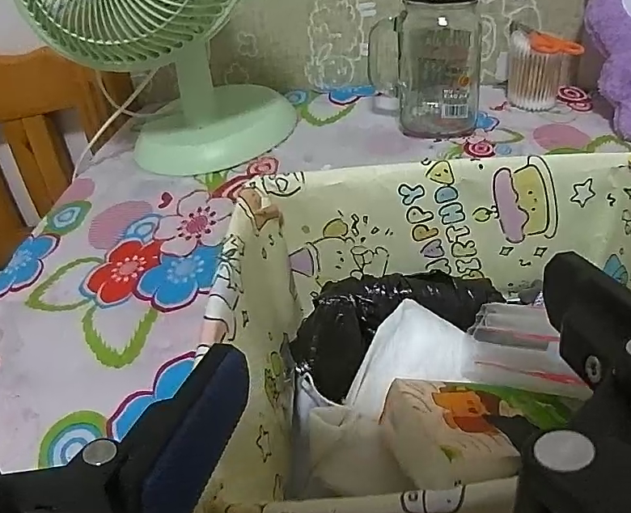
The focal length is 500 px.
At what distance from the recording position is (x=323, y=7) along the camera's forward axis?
50.5 cm

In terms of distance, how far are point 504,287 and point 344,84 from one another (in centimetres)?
38.4

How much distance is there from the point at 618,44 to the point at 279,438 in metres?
0.453

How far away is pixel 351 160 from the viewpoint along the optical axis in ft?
1.395

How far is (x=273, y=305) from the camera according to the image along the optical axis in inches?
8.76

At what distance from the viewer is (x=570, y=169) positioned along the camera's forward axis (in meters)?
0.207

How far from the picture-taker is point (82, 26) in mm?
322

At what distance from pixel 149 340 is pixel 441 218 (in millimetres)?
189

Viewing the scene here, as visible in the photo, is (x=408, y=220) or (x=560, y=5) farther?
(x=560, y=5)

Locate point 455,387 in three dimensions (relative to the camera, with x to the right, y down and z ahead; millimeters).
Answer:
(48, 47, 169)

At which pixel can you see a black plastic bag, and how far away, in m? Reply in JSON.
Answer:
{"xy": [376, 308], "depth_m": 0.215}

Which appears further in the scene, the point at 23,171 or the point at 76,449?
the point at 23,171

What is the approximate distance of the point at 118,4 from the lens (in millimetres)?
308

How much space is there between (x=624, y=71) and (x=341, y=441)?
0.422 meters

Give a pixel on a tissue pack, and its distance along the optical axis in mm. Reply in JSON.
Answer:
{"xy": [449, 430], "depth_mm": 143}

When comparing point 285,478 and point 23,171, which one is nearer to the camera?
point 285,478

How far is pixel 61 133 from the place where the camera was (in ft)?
2.087

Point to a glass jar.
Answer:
(437, 69)

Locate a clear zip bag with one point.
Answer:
(514, 345)

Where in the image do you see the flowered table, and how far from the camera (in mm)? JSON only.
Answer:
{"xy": [44, 353], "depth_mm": 293}

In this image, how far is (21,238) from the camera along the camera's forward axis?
760 millimetres

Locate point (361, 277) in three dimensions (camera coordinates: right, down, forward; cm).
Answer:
(2.1, 1.0, 22.9)
